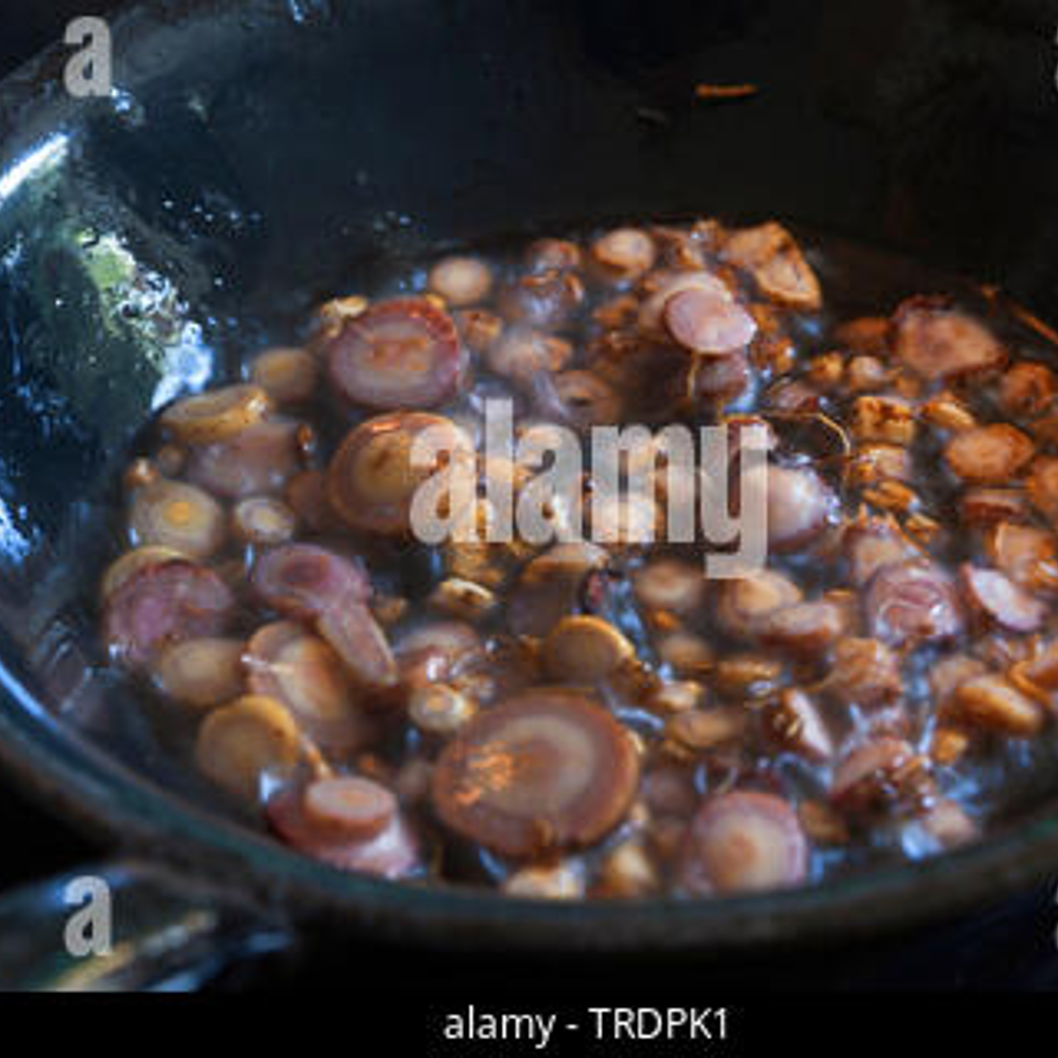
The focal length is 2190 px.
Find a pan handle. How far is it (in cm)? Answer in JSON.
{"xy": [87, 943], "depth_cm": 27.6}
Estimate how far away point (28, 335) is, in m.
0.38
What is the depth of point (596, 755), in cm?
33.6
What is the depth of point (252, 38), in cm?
41.7
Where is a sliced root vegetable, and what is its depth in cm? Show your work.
Location: (537, 775)
Endpoints: (434, 798), (636, 755)
Size in the image = √((636 − 434)² + (798 − 755)²) = 207 px
Physical size ≈ 3.2 cm
Distance = focal length × physical size / size in the image = 2190 × 3.2 / 207 = 33.9 cm
